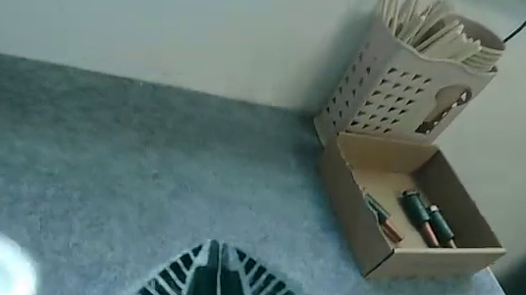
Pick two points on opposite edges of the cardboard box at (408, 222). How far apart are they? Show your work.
Real span ~ 21.0 cm
Edge pixels: (351, 133), (442, 275)
Span in the image = sqrt((442 - 351)**2 + (275 - 133)**2) = 169 px
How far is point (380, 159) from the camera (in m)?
0.637
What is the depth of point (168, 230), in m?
0.414
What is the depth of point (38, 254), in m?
0.357
